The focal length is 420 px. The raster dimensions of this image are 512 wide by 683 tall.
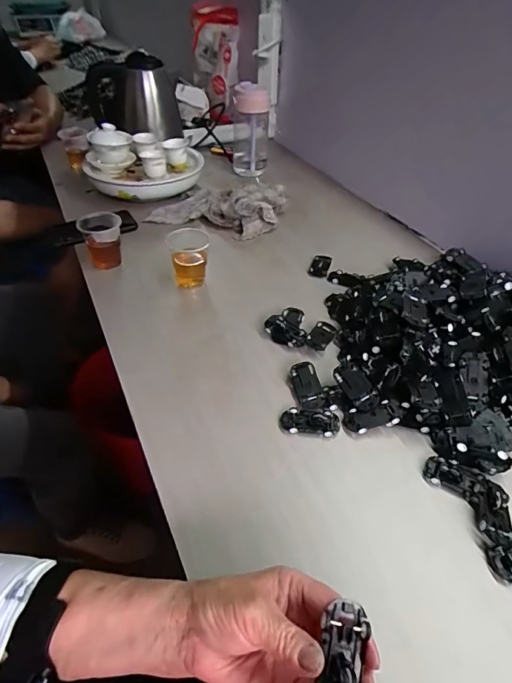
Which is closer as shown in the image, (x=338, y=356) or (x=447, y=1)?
(x=338, y=356)

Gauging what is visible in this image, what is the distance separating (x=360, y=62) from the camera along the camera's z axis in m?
1.238

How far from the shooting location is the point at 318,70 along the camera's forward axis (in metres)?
1.268

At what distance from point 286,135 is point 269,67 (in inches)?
15.35

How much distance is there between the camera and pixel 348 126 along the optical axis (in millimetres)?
1436

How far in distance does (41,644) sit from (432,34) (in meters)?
1.517

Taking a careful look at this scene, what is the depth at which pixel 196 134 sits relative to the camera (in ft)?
3.513

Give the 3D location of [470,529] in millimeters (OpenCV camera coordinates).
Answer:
(202, 177, 395)

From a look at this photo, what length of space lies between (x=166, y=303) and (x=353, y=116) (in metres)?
1.146

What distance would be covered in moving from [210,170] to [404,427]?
0.771 metres

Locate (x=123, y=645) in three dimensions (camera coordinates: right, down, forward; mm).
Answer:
(-93, 213, 294)

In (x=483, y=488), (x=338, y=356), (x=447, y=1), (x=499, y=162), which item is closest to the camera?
(x=483, y=488)

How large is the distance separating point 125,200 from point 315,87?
32.08 inches

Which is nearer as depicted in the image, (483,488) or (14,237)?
(483,488)

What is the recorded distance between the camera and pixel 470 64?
48.89 inches

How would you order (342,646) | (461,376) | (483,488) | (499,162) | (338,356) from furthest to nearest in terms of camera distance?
(499,162) > (338,356) > (461,376) > (483,488) > (342,646)

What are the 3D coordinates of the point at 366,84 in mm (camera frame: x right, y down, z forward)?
(354, -820, 1337)

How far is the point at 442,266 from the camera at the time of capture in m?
0.597

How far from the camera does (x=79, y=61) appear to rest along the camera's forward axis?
164.8 centimetres

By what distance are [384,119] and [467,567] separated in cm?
142.0

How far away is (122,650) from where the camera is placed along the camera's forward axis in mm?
294

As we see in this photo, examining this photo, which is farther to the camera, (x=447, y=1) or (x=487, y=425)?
(x=447, y=1)

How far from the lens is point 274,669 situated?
0.281 m
